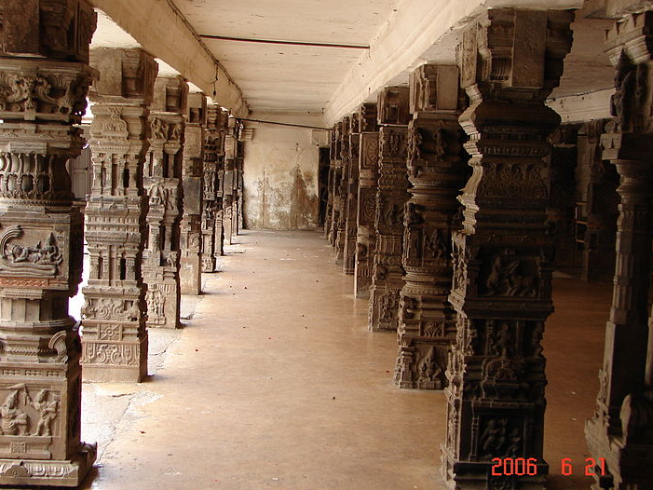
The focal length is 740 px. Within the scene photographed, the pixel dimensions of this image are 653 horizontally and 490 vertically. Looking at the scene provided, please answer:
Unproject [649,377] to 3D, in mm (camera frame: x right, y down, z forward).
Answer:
(1178, 484, 2751)

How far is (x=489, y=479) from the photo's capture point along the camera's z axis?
15.8 feet

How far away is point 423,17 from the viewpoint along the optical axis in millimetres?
5481

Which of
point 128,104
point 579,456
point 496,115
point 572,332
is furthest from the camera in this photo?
point 572,332

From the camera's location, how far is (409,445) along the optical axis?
18.6ft

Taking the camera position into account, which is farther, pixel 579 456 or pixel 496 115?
pixel 579 456

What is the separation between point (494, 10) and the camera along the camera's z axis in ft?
13.9

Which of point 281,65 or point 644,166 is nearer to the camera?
point 644,166

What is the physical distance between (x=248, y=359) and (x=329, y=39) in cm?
362

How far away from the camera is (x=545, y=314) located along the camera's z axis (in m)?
4.73

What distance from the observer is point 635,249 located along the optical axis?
9.20 feet

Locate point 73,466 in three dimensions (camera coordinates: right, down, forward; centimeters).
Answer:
(-157, 137, 460)

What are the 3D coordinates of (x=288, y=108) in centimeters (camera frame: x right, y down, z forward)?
(-106, -379, 2065)

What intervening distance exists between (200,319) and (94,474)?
200 inches

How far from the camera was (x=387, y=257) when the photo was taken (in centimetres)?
946

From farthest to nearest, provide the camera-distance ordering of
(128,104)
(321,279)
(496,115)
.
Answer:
(321,279) > (128,104) > (496,115)

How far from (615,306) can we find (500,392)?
6.61ft

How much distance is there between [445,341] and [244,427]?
223cm

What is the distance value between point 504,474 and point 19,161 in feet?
11.8

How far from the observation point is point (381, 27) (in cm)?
732

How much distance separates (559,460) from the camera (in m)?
5.49

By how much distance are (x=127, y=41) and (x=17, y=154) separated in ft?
6.00

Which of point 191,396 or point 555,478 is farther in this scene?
point 191,396
